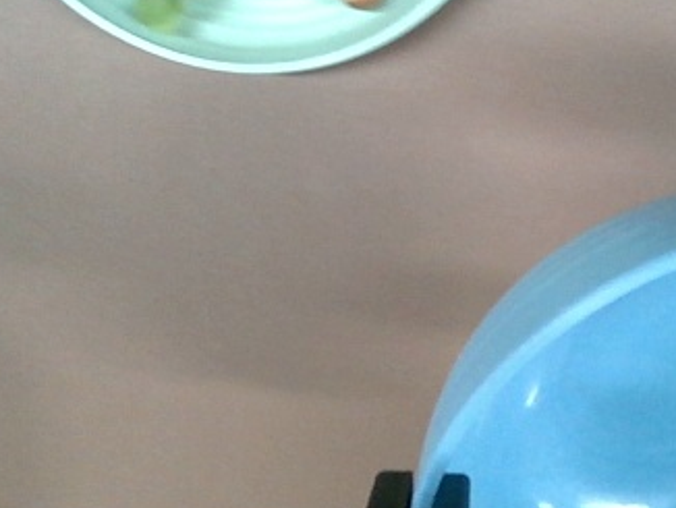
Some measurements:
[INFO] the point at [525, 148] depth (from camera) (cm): 31.7
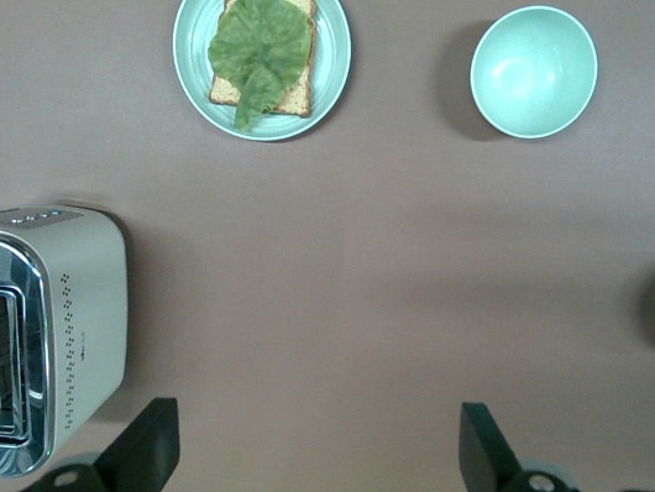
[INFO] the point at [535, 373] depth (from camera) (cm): 62.2
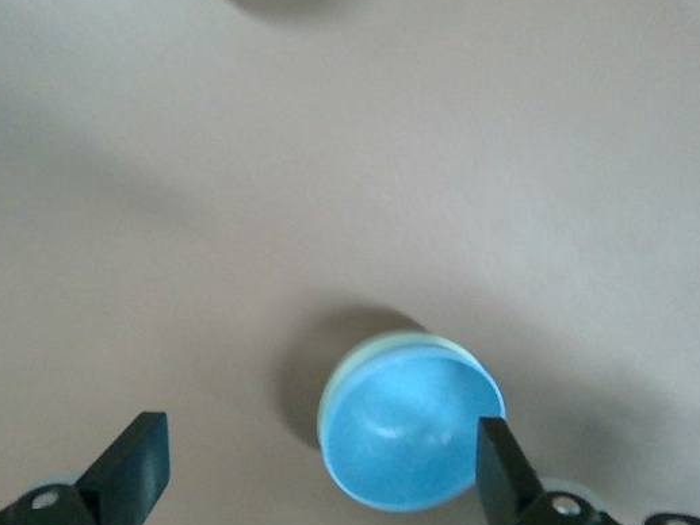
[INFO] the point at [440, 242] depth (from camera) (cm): 41.4
